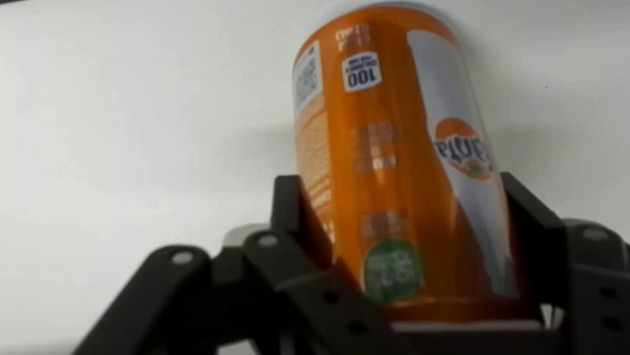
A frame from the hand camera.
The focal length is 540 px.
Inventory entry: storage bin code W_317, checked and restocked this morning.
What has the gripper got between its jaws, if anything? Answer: An orange Fanta can
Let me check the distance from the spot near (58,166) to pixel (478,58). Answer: Around 166 millimetres.
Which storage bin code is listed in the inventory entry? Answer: W_317
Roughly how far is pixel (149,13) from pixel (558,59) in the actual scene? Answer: Around 140 millimetres.
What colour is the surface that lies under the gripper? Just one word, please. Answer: White
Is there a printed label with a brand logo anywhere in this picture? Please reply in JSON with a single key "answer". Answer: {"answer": "yes"}
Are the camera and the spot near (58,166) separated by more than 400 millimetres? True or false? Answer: False.
